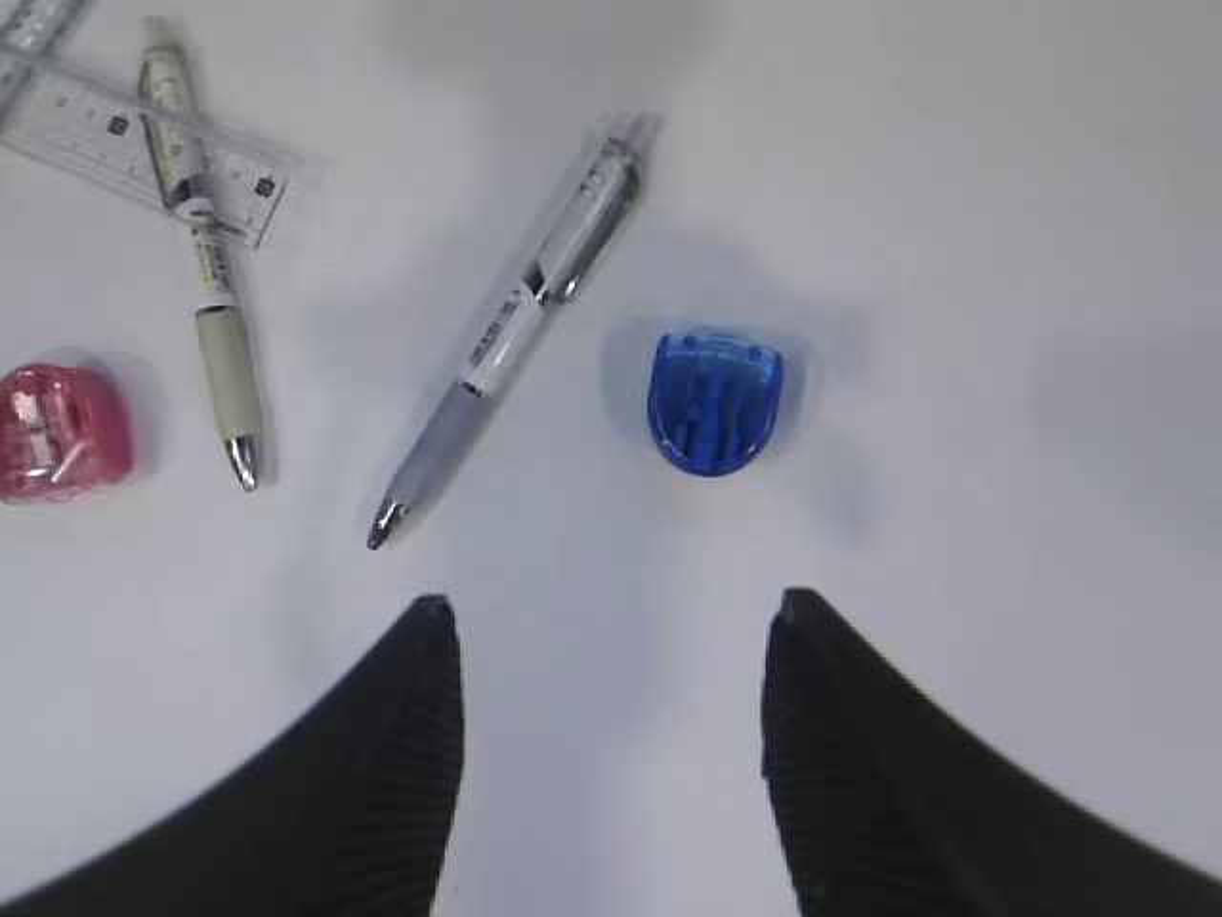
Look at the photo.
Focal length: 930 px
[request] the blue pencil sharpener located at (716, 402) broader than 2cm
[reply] yes
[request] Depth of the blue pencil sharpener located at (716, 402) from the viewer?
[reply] roughly 25.9cm
